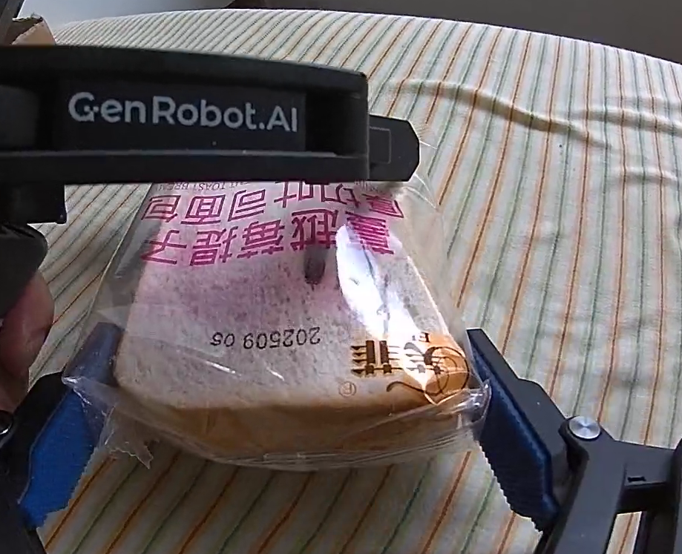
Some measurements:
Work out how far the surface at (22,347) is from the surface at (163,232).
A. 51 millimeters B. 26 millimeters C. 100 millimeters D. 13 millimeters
A.
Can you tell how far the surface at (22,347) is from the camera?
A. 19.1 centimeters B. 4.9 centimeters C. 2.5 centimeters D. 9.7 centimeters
D.
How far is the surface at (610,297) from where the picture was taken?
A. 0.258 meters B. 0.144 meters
B.
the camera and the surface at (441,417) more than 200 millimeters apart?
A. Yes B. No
B.
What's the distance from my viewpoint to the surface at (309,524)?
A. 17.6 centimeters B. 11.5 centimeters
B.
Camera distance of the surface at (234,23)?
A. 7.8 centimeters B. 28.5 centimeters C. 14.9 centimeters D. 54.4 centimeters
B.
